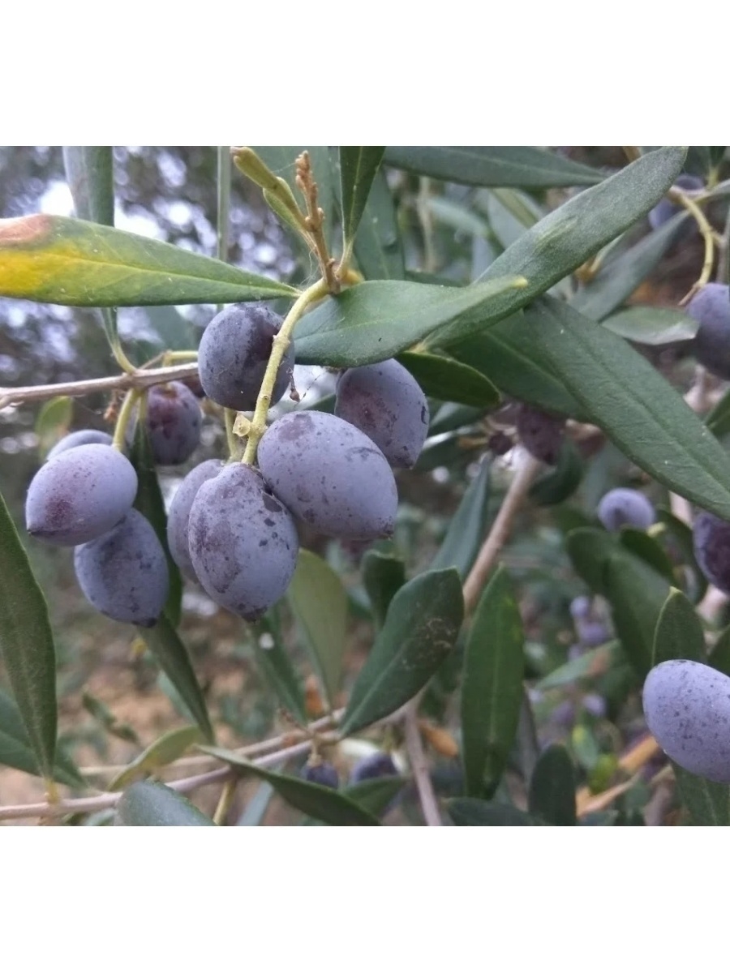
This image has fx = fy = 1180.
In this image, the depth of the spot at pixel 358,355 is roughly 169 millimeters.
distance from the ripe purple olive at pixel 242,541 to the green stem at pixel 274,365 is roughly 25 millimeters
The spot at pixel 531,431 is at a depth of 265 millimeters.
Of the pair the spot at pixel 116,563 and the green leaf at pixel 570,238, the one farther out is the spot at pixel 116,563.
The green stem at pixel 274,365 sits 163 millimeters from the camera.
